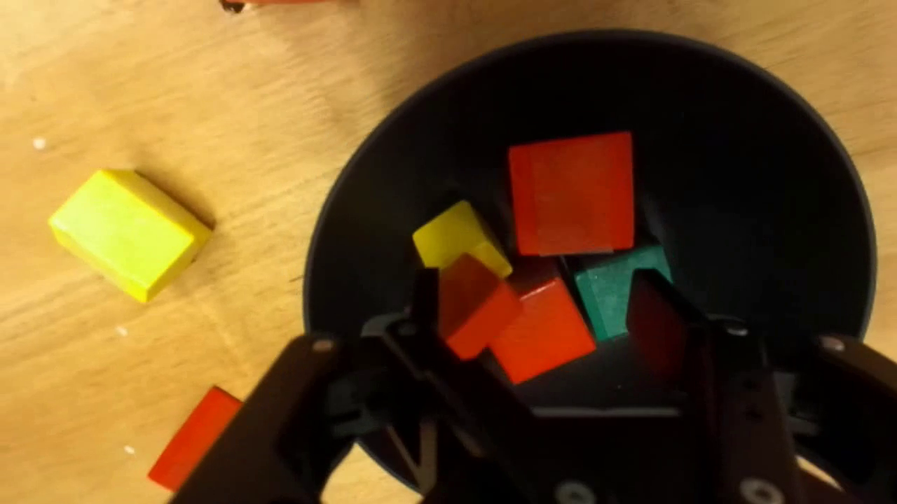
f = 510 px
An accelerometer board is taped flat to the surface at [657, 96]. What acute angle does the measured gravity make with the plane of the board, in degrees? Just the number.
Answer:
24
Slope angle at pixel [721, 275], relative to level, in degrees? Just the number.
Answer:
57
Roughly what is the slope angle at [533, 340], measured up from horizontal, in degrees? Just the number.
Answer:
5
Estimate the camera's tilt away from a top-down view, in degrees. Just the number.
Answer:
22
